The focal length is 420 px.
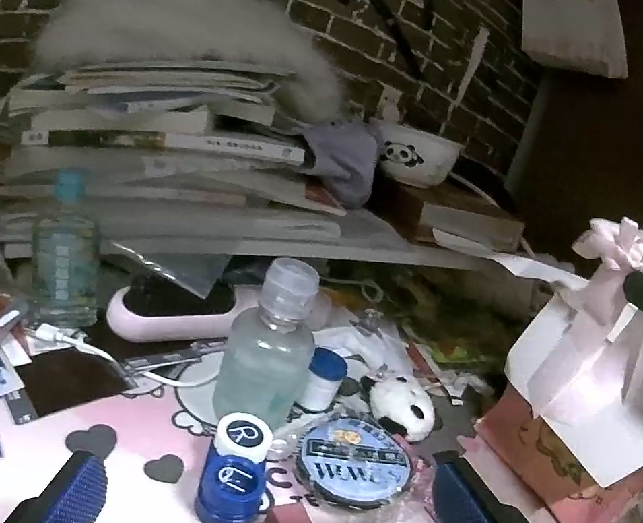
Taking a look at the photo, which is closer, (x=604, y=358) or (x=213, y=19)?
(x=604, y=358)

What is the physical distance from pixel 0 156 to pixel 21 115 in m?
0.05

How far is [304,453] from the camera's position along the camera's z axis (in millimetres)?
211

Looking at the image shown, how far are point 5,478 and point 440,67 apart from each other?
0.85m

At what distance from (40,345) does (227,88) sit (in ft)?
0.84

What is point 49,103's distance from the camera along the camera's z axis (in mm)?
295

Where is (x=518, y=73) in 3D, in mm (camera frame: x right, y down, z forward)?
(446, -437, 791)

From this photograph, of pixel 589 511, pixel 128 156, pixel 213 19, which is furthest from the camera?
pixel 213 19

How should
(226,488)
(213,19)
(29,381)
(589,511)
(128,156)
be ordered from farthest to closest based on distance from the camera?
(213,19)
(128,156)
(589,511)
(29,381)
(226,488)

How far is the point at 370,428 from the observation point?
0.789 feet

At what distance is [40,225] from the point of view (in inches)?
8.92

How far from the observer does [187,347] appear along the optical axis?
0.930ft

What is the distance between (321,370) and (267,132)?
10.84 inches

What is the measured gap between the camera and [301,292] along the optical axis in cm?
20.5

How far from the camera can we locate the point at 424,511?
21.6 centimetres

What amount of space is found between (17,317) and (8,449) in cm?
10.7

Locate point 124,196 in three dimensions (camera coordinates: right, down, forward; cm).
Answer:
(-15.3, -5.7, 30.1)

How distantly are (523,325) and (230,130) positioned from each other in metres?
0.42

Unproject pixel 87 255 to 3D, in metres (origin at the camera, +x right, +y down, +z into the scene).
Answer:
(-0.162, -0.010, 0.257)

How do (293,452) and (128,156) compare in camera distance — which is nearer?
(293,452)

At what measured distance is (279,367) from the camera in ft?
0.68

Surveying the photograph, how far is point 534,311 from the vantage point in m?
0.50
